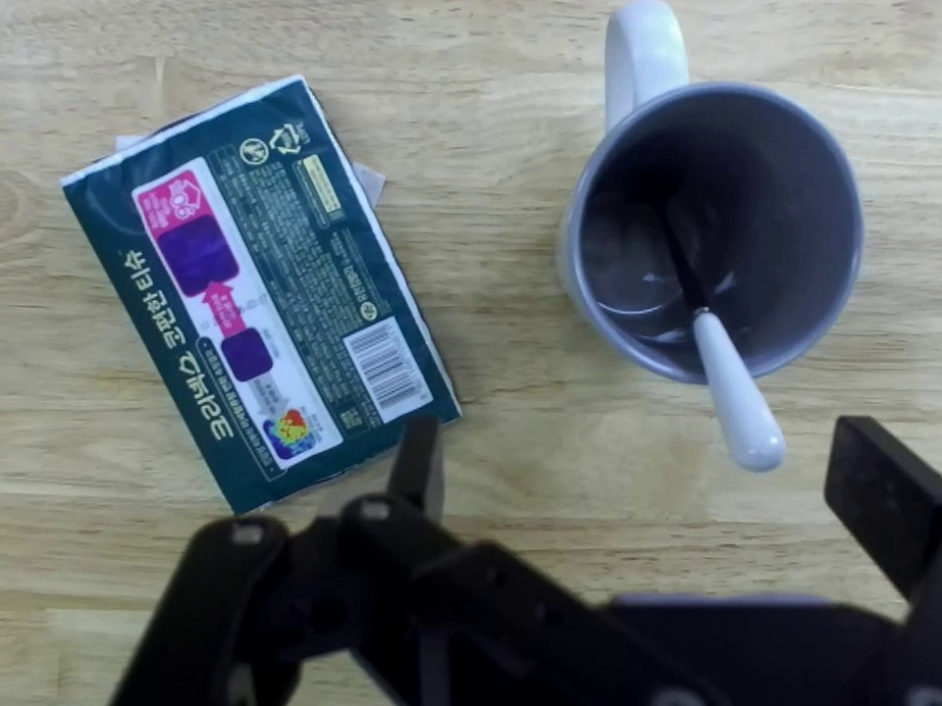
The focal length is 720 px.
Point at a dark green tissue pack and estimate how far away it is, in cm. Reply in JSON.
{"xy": [265, 294], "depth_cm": 29.7}
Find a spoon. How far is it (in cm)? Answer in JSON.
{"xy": [737, 392], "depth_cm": 18.3}
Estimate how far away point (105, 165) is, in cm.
29.4
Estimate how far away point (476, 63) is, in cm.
31.8
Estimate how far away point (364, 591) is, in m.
0.114
